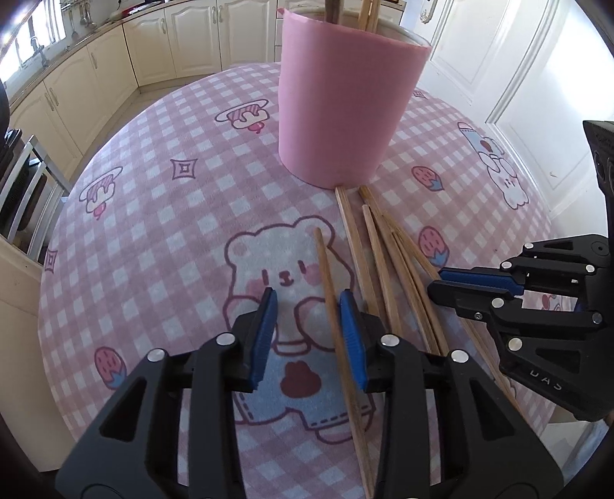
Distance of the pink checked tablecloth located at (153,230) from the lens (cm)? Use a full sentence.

The z-distance from the camera to the pink checked tablecloth located at (153,230) is 13.4 cm.

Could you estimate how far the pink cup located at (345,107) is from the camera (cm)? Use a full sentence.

The distance from the camera to the pink cup located at (345,107) is 10.5 cm.

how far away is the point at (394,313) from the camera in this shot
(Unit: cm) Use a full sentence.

The distance between the lens and the point at (394,313) is 12.2 cm.

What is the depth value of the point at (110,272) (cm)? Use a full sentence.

The range from the camera to the point at (110,272) is 11.6 cm.

